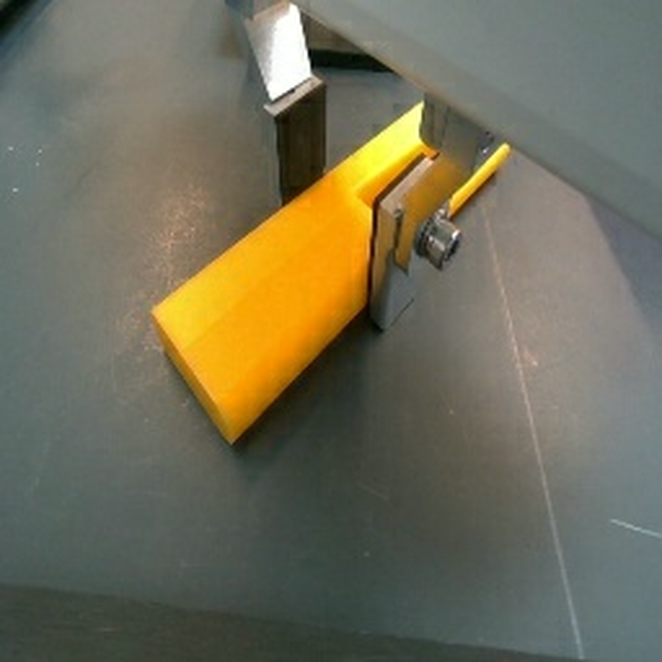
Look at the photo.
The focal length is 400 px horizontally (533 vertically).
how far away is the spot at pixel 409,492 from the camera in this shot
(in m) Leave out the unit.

0.112

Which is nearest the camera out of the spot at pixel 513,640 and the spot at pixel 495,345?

spot at pixel 513,640

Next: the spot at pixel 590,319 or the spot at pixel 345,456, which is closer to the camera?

spot at pixel 345,456

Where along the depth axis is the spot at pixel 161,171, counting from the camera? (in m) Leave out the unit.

0.174

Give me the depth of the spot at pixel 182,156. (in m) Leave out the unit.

0.179

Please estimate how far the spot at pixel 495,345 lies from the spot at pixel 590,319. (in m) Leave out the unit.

0.039

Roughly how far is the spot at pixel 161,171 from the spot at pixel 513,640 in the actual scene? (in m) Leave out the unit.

0.176

